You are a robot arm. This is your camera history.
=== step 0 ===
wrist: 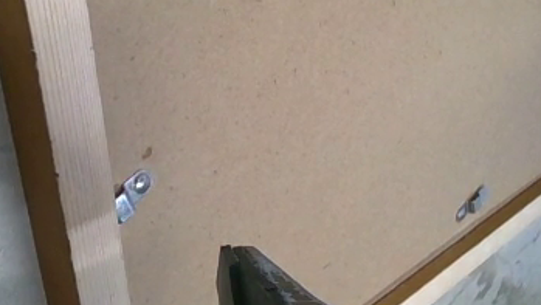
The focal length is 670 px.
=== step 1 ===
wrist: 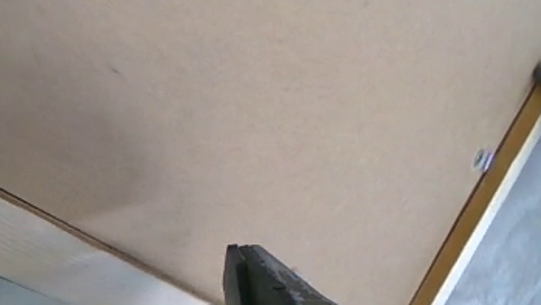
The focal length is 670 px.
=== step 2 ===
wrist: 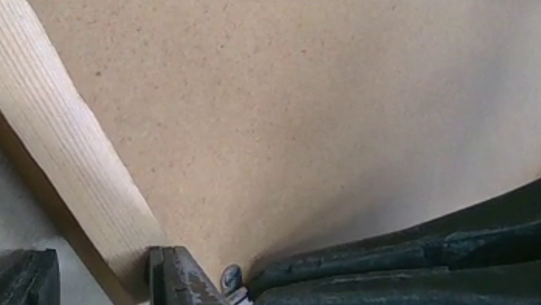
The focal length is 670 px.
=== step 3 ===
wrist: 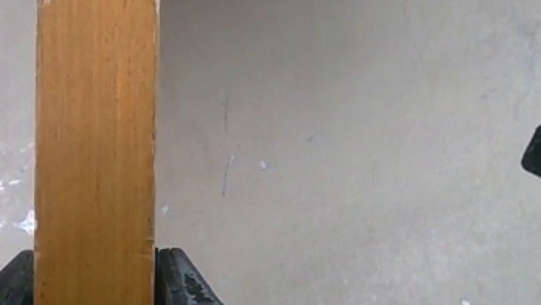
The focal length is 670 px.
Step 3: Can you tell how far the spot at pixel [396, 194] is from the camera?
The distance from the camera to the spot at pixel [396, 194] comes out to 46.6 cm.
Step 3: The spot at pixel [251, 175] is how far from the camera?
Along the camera's viewing axis, the spot at pixel [251, 175] is 44.7 cm out.
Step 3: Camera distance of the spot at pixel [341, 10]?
Relative to the camera, the spot at pixel [341, 10] sits at a depth of 45.2 cm.
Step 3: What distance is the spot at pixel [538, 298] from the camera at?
The scene depth at the spot at pixel [538, 298] is 48.8 cm.
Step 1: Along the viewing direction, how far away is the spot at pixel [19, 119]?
The distance from the camera to the spot at pixel [19, 119] is 13.1 cm.
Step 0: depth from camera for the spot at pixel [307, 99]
Relative to the camera, the spot at pixel [307, 99] sits at a depth of 22.1 cm.
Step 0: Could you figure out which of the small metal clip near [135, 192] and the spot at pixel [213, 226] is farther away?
Between the small metal clip near [135, 192] and the spot at pixel [213, 226], the greater distance from the camera belongs to the spot at pixel [213, 226].
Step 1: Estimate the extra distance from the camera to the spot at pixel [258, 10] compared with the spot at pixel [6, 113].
Along the depth axis, the spot at pixel [258, 10] lies beyond the spot at pixel [6, 113] by 4.7 cm.
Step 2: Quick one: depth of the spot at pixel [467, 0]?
The spot at pixel [467, 0] appears at a camera distance of 23.4 cm.
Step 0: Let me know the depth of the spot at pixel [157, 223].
The z-distance from the camera to the spot at pixel [157, 223] is 18.6 cm.
